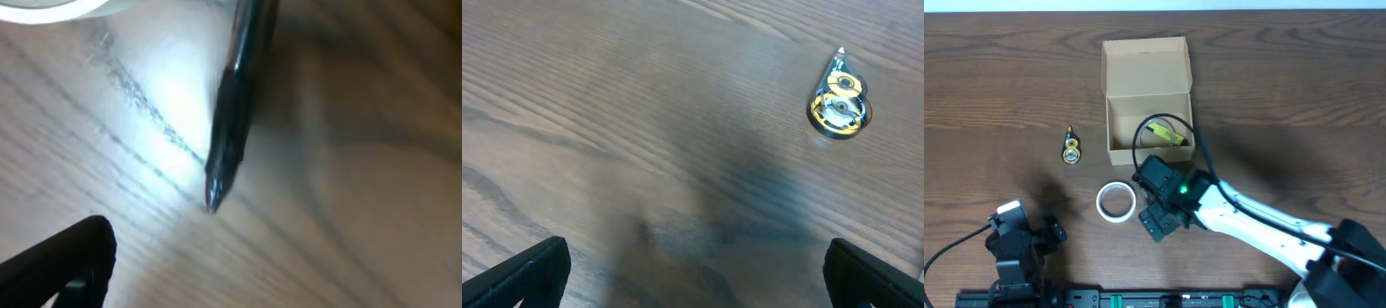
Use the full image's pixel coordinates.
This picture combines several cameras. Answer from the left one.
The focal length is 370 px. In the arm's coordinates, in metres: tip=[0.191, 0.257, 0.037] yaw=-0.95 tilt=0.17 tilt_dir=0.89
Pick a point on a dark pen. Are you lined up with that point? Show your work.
Dark pen: at (246, 53)
Where the gripper would land: (293, 166)
Gap right in the picture ≈ -0.016 m
Gap up in the picture ≈ 0.042 m
Picture right, in the arm's axes = (cos(yaw), sin(yaw)) = (cos(-0.95), sin(-0.95)) = (0.582, -0.813)
Picture up, in the arm's axes = (-sin(yaw), cos(yaw)) = (0.813, 0.582)
Move = gap right × picture right + gap up × picture up = -0.016 × (0.582, -0.813) + 0.042 × (0.813, 0.582) = (0.025, 0.037) m
Target = tip + move = (0.191, 0.257) + (0.025, 0.037) = (0.216, 0.294) m
Length of the move = √(0.025² + 0.037²) = 0.045 m
Lined up (within 0.02 m)? 0.045 ≥ 0.02, so no
